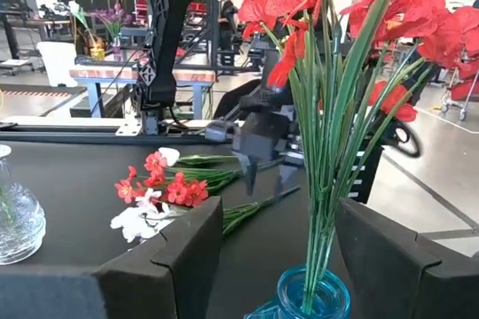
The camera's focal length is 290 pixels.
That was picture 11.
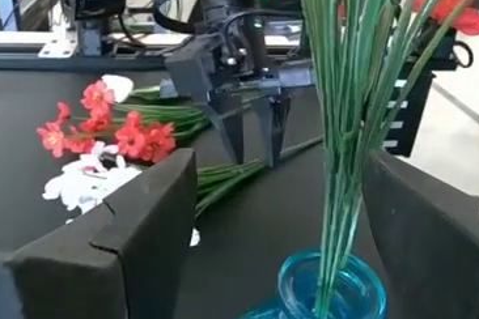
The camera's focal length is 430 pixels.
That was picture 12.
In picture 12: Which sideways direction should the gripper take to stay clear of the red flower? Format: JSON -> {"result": "right"}
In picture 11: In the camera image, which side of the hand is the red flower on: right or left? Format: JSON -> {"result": "left"}
